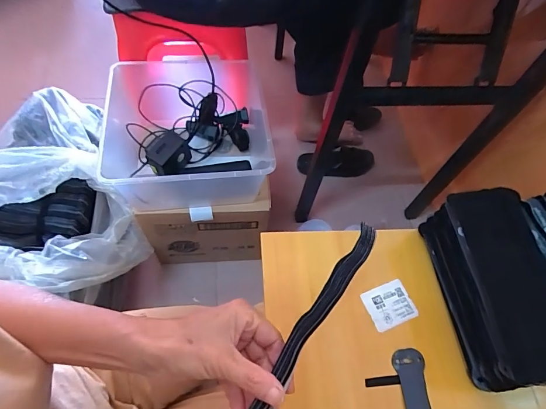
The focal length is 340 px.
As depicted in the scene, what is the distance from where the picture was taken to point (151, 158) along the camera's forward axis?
686 mm

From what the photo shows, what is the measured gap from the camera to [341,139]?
116.0 cm

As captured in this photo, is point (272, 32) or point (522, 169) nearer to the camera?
point (522, 169)

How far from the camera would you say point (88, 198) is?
0.75 m

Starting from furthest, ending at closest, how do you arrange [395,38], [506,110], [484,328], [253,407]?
1. [506,110]
2. [395,38]
3. [484,328]
4. [253,407]

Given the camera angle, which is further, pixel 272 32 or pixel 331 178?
pixel 272 32

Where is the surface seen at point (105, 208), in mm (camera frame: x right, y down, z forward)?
(-388, 9, 794)

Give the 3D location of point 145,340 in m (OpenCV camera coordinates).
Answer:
(-0.096, 0.103, 0.258)

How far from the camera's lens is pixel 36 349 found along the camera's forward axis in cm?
28.9

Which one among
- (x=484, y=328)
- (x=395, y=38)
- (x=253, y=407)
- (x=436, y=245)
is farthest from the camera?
(x=395, y=38)

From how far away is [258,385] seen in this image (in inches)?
9.82

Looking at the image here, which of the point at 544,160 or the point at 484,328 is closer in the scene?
the point at 484,328

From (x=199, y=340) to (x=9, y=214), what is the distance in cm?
64.1

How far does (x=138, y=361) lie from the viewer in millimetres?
265

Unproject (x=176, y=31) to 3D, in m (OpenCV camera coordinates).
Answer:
(-0.214, -0.384, 0.759)

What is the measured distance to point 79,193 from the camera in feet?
2.46

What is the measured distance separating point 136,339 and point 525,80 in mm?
746

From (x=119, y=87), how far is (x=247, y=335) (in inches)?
26.21

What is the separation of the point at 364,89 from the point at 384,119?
25.63 inches

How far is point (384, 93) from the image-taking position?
2.082 ft

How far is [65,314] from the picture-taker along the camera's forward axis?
0.29 metres

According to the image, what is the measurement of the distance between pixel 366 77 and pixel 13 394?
638 millimetres

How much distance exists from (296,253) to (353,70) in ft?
1.29
